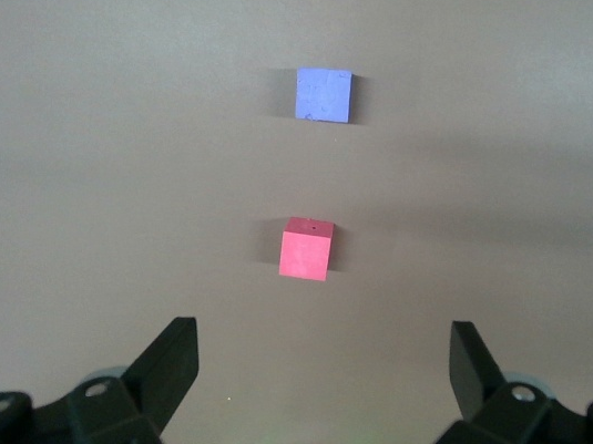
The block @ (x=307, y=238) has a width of 0.061 m.
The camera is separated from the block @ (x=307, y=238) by 0.537 m.
